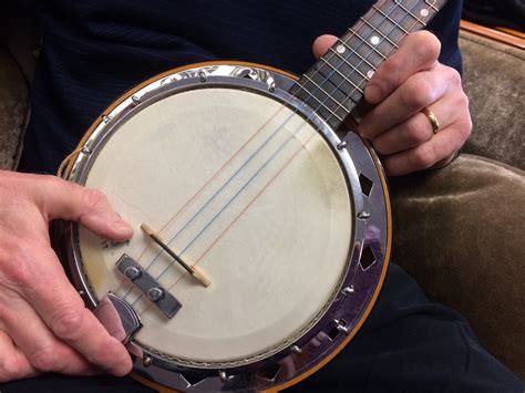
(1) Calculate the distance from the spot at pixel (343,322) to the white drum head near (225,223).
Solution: 101 mm
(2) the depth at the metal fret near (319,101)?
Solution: 534 mm
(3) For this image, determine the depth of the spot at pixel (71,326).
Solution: 466 mm
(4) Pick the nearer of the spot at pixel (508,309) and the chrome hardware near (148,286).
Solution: the chrome hardware near (148,286)
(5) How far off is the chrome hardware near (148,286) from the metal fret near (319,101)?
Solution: 169 mm
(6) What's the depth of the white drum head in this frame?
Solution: 515 mm
